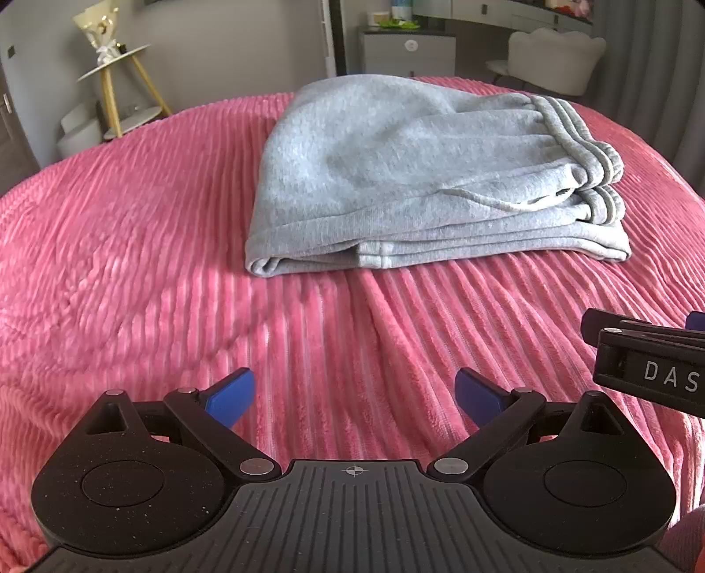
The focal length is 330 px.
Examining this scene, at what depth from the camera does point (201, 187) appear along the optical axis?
0.33 meters

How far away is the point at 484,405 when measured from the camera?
110 millimetres

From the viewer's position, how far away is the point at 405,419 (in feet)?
0.55

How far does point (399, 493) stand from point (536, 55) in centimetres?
156.3

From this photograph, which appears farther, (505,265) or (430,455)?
(505,265)

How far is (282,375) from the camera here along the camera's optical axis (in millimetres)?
189

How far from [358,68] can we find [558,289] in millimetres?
1527

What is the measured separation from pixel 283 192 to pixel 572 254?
0.24 metres

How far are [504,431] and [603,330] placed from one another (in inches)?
2.85

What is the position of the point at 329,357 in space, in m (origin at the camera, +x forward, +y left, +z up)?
(0.198, 0.013, -0.041)

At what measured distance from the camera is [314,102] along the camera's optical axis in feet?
0.92

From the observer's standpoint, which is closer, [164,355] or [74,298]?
[164,355]

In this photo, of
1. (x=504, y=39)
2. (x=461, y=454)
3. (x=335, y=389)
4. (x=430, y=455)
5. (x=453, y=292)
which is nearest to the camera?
(x=461, y=454)

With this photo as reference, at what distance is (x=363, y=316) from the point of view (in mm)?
217

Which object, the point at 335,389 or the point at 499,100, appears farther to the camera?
the point at 499,100

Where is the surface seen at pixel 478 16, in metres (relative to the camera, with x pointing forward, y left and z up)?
(1.002, -0.554, 1.185)

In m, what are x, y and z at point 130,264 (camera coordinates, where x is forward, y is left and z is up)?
(0.254, 0.200, 0.022)

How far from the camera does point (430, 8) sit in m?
1.05

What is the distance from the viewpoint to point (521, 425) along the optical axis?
73 millimetres

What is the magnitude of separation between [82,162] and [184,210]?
0.41m

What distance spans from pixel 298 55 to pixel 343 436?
1.86m

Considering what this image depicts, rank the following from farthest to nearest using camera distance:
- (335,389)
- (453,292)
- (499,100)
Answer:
(499,100)
(453,292)
(335,389)

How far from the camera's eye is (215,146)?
0.39m
